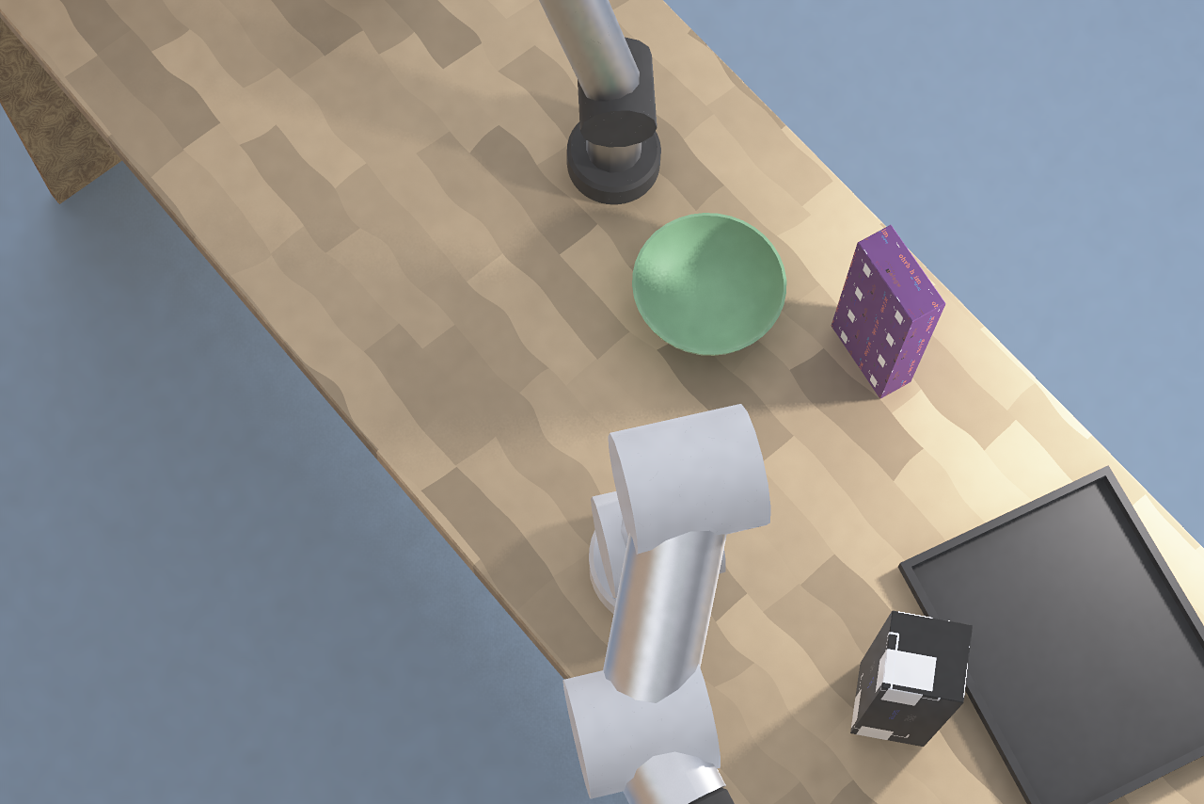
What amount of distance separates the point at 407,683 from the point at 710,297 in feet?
2.793

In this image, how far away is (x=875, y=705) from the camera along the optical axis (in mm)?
1648

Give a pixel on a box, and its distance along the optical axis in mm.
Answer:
(911, 679), 1589 mm

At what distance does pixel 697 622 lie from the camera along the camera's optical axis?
143.5 cm

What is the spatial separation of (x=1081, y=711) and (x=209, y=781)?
1.187m

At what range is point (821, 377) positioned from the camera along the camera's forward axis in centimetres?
188.8

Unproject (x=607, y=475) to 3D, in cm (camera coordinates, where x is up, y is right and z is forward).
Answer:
(-7.0, 0.5, 185.1)

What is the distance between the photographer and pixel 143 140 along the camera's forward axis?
6.456 feet

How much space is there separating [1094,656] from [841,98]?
124.6 centimetres

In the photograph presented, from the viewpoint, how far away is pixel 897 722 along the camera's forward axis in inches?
66.61

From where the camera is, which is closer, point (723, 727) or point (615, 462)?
point (615, 462)

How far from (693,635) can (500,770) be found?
1114mm

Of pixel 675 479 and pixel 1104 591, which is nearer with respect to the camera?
pixel 675 479

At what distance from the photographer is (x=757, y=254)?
1.906 m

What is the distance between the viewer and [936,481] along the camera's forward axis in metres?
1.853

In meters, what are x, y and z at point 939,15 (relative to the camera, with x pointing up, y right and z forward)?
(0.570, 0.497, 2.886)

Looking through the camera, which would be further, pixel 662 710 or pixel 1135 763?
pixel 1135 763

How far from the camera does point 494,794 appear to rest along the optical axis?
2480mm
